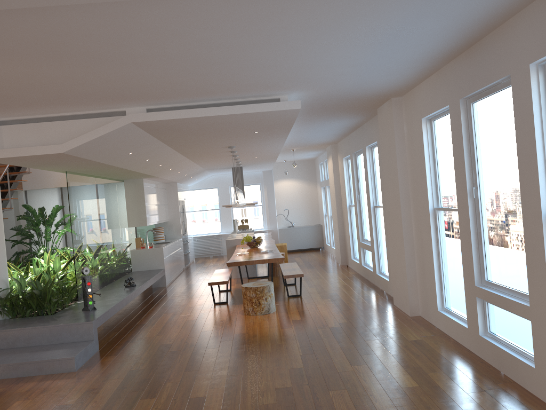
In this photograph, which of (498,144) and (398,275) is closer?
(498,144)

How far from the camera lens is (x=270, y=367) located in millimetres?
4496

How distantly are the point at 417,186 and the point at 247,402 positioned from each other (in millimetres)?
3145

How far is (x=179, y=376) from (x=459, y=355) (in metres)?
2.62

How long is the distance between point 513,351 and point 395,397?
3.46 ft

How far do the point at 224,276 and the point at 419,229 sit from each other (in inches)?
140

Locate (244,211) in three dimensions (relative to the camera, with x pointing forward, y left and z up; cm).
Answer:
(1503, 91, -19)

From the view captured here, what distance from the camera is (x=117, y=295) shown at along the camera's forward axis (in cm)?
707

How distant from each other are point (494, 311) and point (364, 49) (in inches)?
98.1

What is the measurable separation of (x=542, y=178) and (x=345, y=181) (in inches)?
267

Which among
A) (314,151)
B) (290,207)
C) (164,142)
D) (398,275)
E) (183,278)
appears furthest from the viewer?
(290,207)

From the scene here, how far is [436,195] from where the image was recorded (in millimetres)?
5216

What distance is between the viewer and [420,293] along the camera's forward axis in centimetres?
577

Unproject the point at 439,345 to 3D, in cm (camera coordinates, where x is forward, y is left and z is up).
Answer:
(471, -165, -139)

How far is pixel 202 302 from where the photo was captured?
784cm

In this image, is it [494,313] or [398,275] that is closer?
[494,313]

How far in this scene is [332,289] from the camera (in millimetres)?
7953

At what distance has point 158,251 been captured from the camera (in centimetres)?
979

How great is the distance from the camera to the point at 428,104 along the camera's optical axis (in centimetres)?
497

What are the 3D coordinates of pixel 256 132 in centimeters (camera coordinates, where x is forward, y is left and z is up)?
(649, 23, 99)

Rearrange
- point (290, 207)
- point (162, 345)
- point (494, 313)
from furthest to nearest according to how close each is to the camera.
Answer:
point (290, 207) → point (162, 345) → point (494, 313)

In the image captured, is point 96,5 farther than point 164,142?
No

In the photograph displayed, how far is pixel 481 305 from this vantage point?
14.0ft
